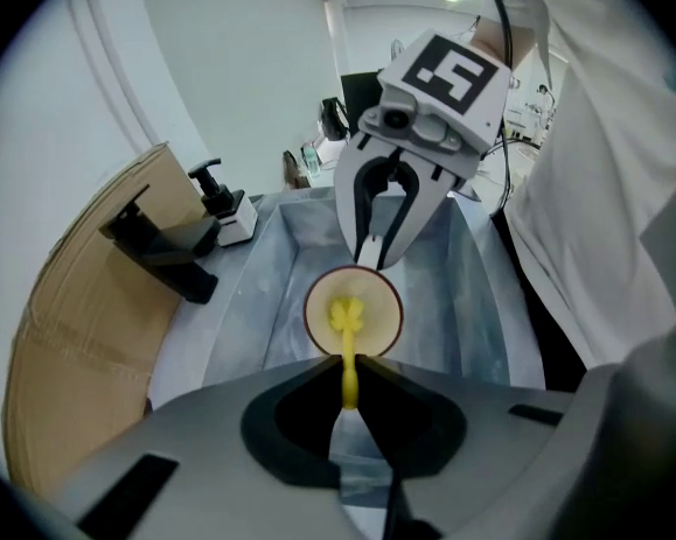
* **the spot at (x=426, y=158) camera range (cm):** 11.7
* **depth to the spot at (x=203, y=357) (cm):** 18.4
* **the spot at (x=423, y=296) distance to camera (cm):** 30.6
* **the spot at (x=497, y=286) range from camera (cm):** 16.6
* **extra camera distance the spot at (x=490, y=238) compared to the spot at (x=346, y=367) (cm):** 10.4
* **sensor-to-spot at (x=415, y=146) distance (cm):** 11.7
